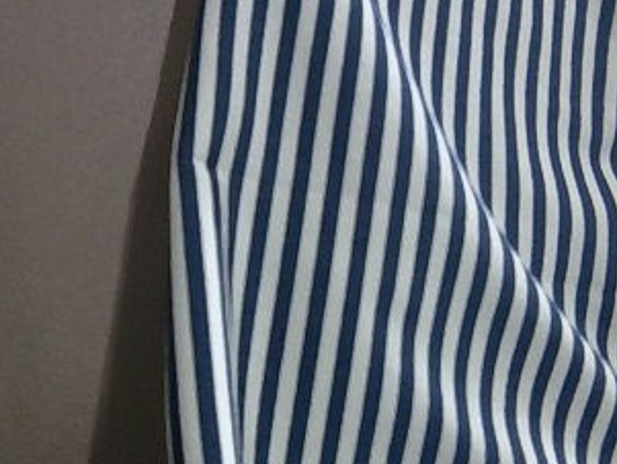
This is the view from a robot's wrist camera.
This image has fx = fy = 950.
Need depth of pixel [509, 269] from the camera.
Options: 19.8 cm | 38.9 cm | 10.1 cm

19.8 cm

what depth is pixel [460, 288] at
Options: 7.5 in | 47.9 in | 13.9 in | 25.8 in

7.5 in

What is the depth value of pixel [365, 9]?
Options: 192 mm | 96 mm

192 mm

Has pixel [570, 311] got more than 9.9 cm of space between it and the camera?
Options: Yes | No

Yes

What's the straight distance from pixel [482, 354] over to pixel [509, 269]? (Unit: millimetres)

18 mm

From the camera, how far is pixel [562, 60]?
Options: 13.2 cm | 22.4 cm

22.4 cm

